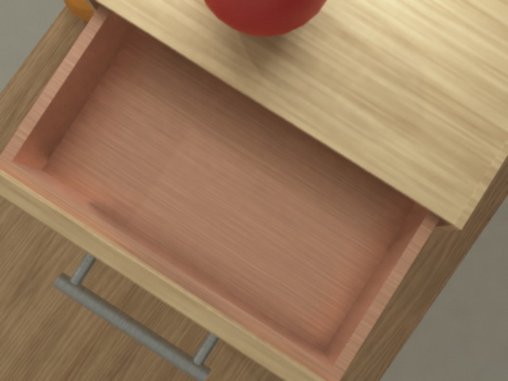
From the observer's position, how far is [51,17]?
1.764m

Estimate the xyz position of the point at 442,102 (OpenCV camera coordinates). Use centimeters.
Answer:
(11.1, -5.2, 40.5)

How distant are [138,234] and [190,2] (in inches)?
6.28

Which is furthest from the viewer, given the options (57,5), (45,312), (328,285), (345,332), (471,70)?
(57,5)

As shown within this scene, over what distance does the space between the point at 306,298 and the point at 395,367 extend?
1307 mm

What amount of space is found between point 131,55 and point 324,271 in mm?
205

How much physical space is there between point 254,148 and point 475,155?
15.3 centimetres

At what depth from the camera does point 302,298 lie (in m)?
0.477

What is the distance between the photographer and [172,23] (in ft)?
1.347

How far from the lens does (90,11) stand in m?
0.784

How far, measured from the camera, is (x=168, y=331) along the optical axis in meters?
0.810

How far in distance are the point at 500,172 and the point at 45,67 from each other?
1.843ft

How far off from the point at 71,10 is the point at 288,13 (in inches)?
20.00

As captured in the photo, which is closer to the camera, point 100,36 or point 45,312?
point 100,36

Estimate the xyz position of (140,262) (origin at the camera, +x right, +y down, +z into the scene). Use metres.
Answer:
(-0.068, 0.043, 0.411)

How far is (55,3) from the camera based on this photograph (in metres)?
1.766

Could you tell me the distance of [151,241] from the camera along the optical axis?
1.562 feet

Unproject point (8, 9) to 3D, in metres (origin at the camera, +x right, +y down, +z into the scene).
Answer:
(-0.632, -0.466, 1.767)

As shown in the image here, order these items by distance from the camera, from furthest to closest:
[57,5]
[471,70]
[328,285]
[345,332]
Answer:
[57,5]
[328,285]
[345,332]
[471,70]

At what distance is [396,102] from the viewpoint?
0.406 m

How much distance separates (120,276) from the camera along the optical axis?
815 millimetres

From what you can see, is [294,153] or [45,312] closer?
[294,153]

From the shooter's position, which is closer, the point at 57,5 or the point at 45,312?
the point at 45,312
